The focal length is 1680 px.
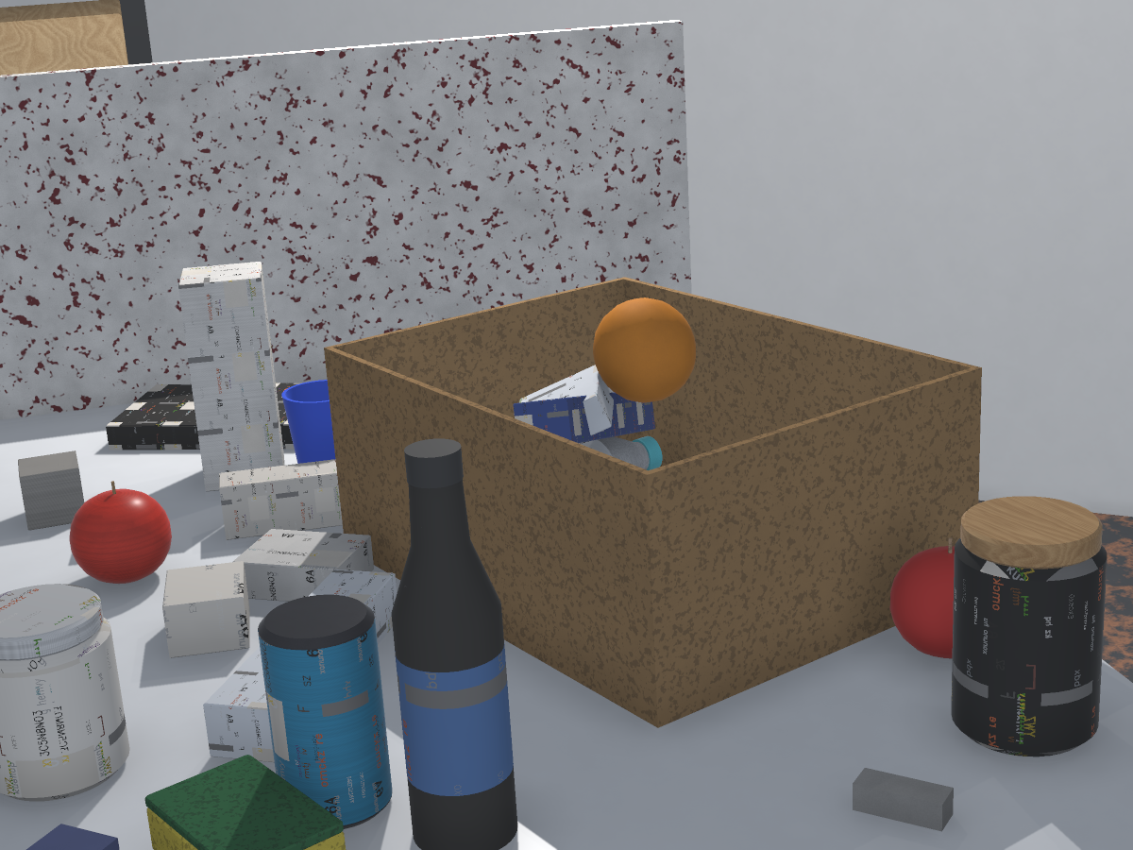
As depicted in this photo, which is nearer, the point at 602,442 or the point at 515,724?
the point at 515,724

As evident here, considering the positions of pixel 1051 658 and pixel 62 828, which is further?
pixel 1051 658

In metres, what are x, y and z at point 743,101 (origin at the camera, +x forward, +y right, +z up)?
(3.724, 0.393, 0.718)

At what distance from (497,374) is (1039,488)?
255.8 centimetres

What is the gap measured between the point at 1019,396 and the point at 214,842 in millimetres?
3022

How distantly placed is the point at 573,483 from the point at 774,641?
0.17 metres

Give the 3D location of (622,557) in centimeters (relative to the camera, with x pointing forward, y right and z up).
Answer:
(104.2, 3.5, -8.2)

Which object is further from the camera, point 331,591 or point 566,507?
point 331,591

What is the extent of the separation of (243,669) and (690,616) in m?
0.29

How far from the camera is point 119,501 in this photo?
129.5 cm

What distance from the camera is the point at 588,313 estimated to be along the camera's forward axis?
1453 millimetres

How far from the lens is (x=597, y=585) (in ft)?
3.52

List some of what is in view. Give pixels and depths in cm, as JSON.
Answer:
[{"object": "box", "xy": [300, 561], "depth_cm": 126.5}, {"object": "block", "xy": [50, 489], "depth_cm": 143.7}]

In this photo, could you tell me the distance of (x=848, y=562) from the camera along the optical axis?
3.700ft

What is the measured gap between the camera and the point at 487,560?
1.18 m

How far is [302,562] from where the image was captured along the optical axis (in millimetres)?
1263

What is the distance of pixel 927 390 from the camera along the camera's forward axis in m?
1.14

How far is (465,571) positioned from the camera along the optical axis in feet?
2.92
